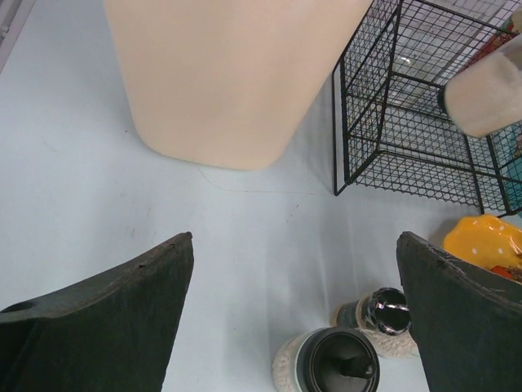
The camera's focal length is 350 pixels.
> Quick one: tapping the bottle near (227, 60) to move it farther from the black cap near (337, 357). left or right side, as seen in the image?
right
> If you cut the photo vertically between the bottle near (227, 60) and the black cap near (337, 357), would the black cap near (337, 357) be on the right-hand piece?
yes
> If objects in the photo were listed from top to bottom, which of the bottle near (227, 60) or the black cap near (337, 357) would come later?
the black cap
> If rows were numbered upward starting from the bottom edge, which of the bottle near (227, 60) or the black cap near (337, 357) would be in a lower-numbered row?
the black cap
